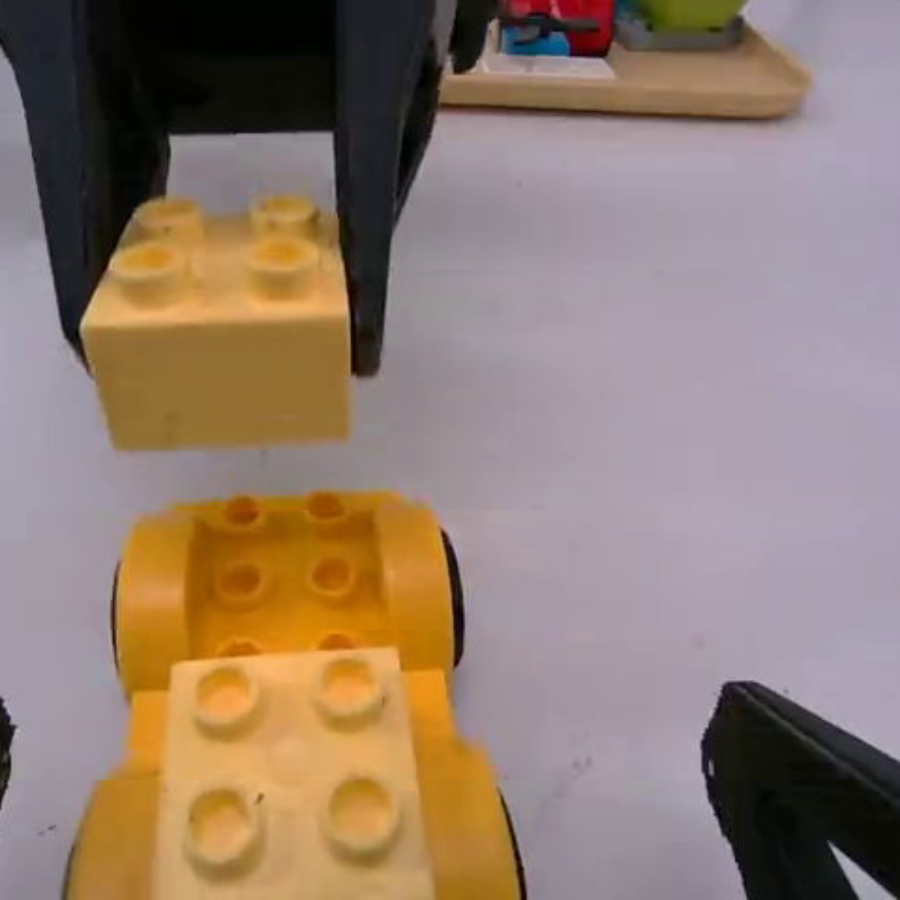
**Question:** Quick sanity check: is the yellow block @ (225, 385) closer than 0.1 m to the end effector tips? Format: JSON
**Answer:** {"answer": true}

